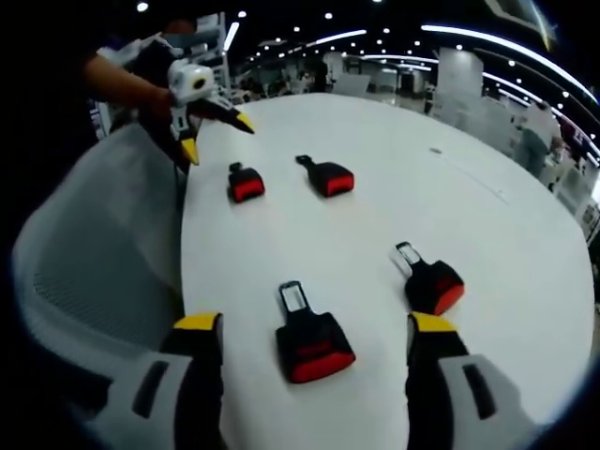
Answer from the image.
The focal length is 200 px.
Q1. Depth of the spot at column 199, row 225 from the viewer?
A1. From the viewpoint of this photo, the spot at column 199, row 225 is 25.2 centimetres away.

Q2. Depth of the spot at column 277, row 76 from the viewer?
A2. From the viewpoint of this photo, the spot at column 277, row 76 is 447.9 centimetres away.

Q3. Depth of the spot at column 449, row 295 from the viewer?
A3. From the viewpoint of this photo, the spot at column 449, row 295 is 12.9 centimetres away.

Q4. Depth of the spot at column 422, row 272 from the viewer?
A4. From the viewpoint of this photo, the spot at column 422, row 272 is 15.5 centimetres away.

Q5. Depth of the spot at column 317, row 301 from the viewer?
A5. From the viewpoint of this photo, the spot at column 317, row 301 is 16.8 centimetres away.

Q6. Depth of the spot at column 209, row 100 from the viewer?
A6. From the viewpoint of this photo, the spot at column 209, row 100 is 27.0 centimetres away.

